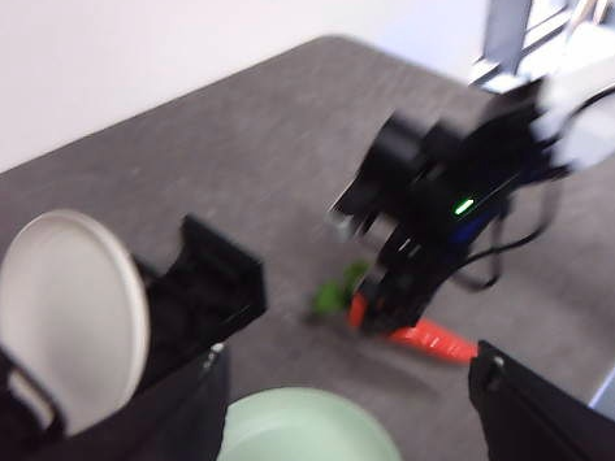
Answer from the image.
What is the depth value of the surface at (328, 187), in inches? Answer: Roughly 32.9 inches from the viewpoint.
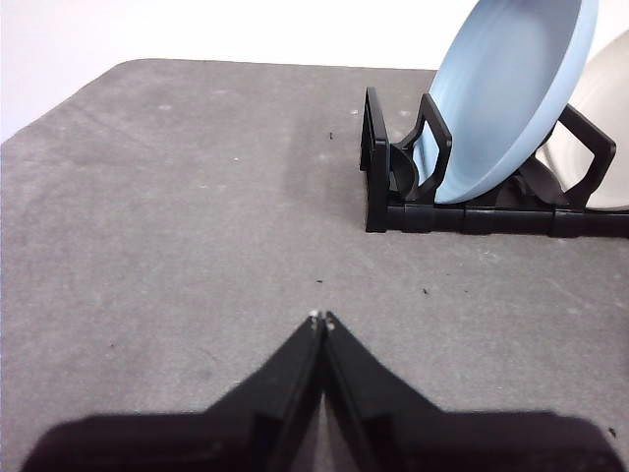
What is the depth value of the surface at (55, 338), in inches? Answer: Roughly 10.4 inches from the viewpoint.
